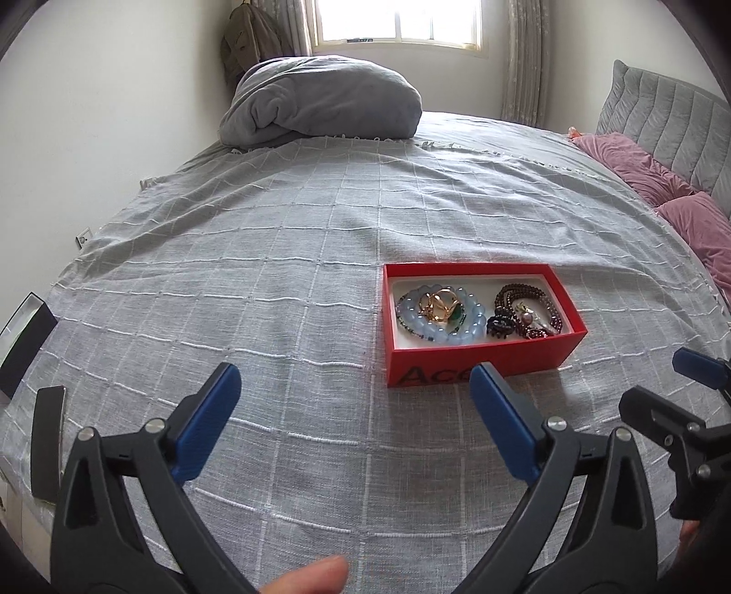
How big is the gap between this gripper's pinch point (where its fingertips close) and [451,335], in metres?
0.108

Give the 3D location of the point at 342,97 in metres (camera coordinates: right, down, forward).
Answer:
(-0.029, -0.516, 0.636)

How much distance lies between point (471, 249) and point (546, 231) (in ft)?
0.569

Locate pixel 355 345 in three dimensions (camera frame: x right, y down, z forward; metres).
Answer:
(0.002, 0.052, 0.254)

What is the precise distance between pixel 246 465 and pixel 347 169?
1.816 feet

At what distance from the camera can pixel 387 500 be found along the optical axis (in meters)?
0.156

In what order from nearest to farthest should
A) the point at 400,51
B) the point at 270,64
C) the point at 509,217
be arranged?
1. the point at 509,217
2. the point at 270,64
3. the point at 400,51

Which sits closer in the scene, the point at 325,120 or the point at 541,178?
the point at 541,178

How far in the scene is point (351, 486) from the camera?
0.164m

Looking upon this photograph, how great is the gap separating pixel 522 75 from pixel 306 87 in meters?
2.068

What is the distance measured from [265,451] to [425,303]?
0.179 m

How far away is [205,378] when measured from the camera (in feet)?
0.757

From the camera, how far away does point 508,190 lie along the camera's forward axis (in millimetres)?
493

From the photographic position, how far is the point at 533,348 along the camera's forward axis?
0.185 m

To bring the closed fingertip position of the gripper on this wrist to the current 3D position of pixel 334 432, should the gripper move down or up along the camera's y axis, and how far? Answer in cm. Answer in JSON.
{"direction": "down", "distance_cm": 7.7}

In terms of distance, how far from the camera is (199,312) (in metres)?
0.289

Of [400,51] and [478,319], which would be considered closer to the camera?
[478,319]

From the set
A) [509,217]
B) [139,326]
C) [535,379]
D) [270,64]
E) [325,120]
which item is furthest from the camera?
[270,64]

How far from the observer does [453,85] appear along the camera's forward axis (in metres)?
1.742

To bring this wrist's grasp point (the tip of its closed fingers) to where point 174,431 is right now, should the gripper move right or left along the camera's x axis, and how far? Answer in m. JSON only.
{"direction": "left", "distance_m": 0.052}

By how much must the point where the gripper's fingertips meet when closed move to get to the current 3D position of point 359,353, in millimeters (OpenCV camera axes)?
(6, 24, 116)

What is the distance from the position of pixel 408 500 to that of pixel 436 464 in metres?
0.035

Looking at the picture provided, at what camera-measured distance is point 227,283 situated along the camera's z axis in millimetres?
321

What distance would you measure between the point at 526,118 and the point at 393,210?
7.558 feet

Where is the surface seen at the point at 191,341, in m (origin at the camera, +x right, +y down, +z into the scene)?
(-0.172, 0.057, 0.260)

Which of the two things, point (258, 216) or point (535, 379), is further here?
point (258, 216)

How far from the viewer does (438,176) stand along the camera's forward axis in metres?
0.519
